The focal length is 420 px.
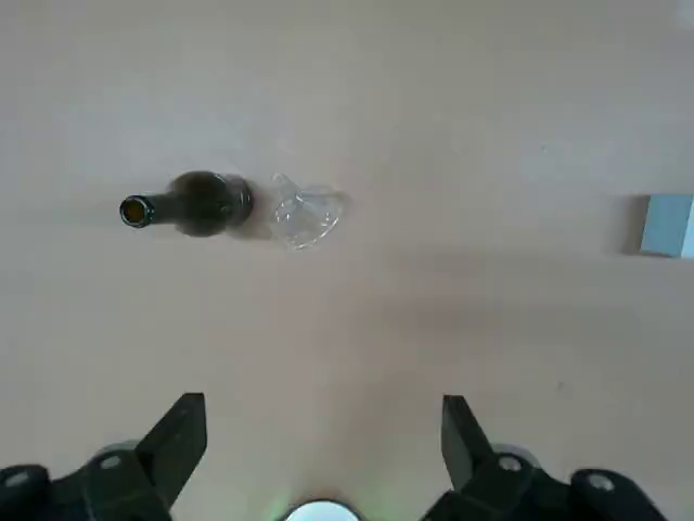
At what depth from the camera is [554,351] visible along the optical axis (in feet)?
2.30

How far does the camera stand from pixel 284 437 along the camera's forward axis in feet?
2.38

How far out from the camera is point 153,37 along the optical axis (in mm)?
613

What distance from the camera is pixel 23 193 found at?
2.138 feet

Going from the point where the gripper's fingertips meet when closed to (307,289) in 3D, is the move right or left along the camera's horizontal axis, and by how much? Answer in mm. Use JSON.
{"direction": "left", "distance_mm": 59}

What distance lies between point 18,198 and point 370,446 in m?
0.70

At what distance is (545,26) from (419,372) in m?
0.57

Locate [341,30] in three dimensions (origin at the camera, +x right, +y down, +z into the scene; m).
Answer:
(-0.012, -0.345, 0.613)

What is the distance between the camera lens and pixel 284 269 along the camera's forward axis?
0.67 meters

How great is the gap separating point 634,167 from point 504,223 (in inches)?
8.55

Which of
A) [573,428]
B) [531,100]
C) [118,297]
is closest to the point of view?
[531,100]

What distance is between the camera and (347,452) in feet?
2.40

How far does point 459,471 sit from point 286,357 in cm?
60.5

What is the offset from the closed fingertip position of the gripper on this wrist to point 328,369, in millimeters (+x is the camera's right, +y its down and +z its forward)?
(-27, 122, 548)

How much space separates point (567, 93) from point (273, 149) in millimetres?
453

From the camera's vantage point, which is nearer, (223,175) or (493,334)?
(223,175)

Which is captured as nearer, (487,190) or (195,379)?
(487,190)

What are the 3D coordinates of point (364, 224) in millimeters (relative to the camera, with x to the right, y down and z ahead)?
(25, -67, 662)

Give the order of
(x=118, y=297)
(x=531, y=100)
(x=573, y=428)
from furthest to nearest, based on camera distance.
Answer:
(x=573, y=428) → (x=118, y=297) → (x=531, y=100)

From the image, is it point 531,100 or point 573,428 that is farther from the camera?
point 573,428

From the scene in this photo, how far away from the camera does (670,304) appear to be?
68.8 centimetres

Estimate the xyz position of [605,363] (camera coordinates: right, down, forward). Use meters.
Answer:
(0.434, 0.163, 0.705)

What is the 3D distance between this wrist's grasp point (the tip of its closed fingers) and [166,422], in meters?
0.06

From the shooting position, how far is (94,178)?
648 millimetres

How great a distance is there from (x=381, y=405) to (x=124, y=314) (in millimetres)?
453

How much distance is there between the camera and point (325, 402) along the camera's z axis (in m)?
0.71

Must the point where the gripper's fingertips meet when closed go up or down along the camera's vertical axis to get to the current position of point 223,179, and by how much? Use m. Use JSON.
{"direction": "up", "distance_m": 0.167}
